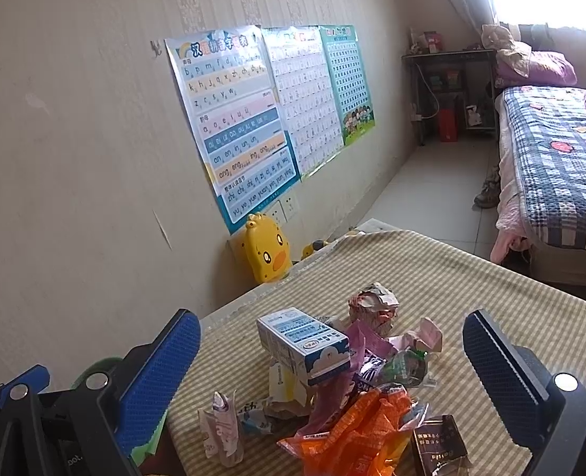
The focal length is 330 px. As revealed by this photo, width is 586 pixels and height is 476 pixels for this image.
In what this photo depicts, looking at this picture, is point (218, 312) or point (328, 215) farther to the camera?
point (328, 215)

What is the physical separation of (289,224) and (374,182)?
75.7 centimetres

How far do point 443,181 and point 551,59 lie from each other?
126.0cm

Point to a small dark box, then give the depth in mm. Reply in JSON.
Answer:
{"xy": [440, 454], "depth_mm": 236}

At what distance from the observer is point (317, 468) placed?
0.737ft

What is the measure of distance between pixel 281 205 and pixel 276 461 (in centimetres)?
89.9

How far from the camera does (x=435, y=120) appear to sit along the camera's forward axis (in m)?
2.243

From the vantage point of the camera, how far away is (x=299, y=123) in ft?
3.791

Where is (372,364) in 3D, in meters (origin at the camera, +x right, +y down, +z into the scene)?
(0.078, 0.130, 0.305)

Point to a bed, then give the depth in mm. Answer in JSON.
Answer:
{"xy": [568, 163], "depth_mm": 570}

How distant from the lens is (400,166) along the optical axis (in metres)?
2.039

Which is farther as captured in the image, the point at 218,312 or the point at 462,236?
the point at 462,236

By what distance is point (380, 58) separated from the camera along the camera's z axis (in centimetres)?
171.4

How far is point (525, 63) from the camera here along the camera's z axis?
1.464 metres

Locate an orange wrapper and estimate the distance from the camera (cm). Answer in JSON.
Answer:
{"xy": [358, 443], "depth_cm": 22.6}

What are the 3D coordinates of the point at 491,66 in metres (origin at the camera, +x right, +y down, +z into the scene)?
(1.413, -1.256, 1.797)

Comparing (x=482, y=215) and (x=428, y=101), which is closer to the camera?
(x=482, y=215)

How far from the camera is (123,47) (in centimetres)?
58.4

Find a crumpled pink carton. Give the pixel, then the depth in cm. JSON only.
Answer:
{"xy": [223, 427], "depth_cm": 31.1}

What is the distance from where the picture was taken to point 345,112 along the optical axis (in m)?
1.425

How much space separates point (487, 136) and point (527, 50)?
0.786 meters
